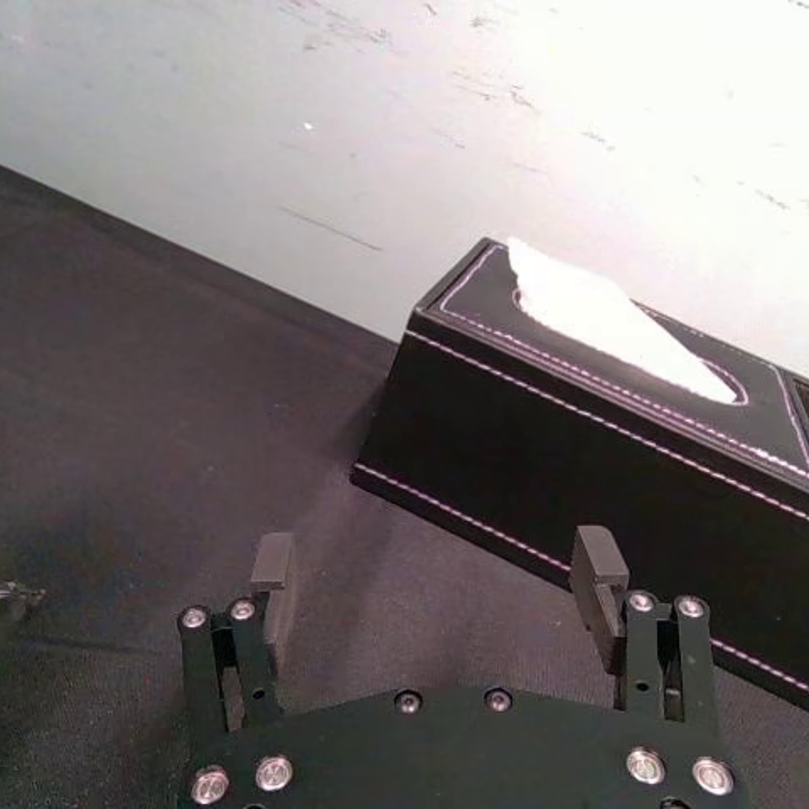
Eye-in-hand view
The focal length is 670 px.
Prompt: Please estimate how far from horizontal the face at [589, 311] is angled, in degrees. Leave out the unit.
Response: 30

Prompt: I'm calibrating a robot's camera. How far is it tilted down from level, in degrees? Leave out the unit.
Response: 32

